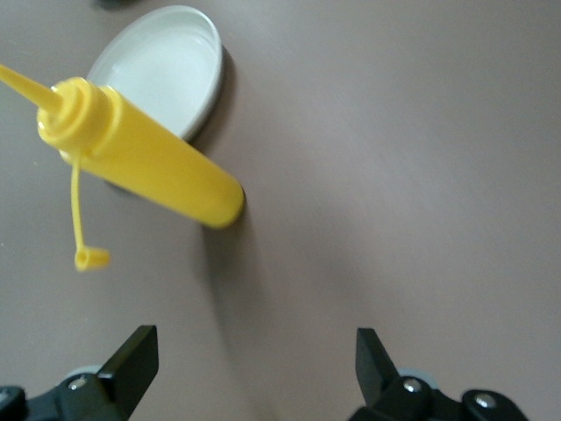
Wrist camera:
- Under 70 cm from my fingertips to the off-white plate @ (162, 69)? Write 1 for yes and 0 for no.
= 1
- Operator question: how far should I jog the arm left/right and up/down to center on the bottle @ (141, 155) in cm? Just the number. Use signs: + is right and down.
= [-7.6, -8.9]
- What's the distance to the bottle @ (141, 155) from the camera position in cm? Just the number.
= 20.9
